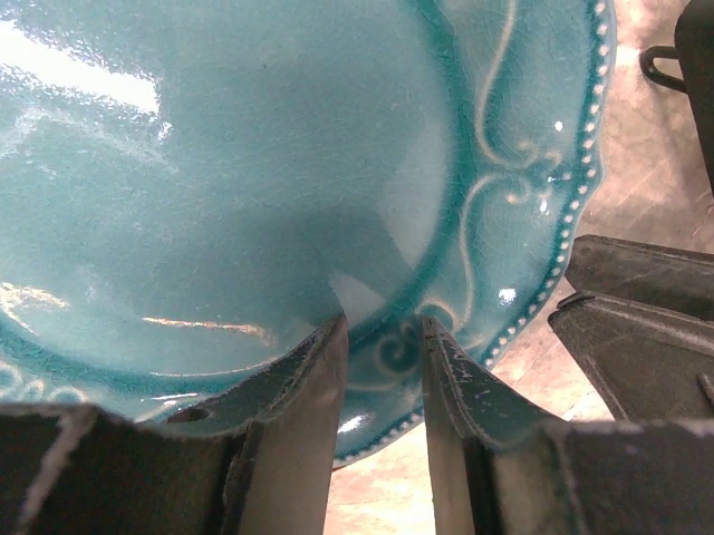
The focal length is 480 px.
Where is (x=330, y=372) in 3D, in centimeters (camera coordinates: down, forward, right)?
(2.4, 11.2, -0.6)

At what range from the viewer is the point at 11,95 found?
115 millimetres

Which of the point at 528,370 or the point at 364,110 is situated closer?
the point at 364,110

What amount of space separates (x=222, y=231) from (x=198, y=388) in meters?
0.052

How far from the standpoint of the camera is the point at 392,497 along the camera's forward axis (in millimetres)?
248

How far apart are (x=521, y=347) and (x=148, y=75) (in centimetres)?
18.9

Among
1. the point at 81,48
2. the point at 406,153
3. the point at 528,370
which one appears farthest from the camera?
the point at 528,370

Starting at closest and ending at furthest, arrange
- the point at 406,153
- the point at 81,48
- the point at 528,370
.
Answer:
the point at 81,48, the point at 406,153, the point at 528,370

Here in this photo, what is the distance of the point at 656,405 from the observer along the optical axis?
0.115 m

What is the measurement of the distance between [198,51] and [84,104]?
2.9 centimetres

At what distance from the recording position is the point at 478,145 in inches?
5.29

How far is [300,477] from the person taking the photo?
0.081 meters

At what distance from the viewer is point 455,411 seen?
0.076 m

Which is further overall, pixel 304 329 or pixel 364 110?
pixel 304 329

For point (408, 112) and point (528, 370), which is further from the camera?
point (528, 370)

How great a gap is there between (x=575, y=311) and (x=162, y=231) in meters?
0.109

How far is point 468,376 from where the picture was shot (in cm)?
9.3

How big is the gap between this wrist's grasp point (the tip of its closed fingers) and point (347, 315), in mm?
13

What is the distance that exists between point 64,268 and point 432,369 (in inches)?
3.86

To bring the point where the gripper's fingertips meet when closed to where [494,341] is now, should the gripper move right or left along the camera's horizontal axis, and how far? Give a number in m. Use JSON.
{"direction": "right", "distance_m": 0.038}

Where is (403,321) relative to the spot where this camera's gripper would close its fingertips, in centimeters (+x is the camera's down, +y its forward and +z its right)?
(-0.1, 0.8, 0.7)

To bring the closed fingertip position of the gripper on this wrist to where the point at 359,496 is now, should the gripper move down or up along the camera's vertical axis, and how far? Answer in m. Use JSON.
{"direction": "down", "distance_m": 0.097}

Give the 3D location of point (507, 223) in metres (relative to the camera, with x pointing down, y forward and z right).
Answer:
(-0.013, 0.141, 0.045)

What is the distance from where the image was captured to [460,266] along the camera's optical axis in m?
0.149

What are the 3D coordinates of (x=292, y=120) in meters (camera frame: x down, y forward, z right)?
(-0.038, 0.128, -0.016)

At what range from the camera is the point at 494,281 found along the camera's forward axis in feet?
0.485

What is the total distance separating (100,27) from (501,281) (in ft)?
0.403
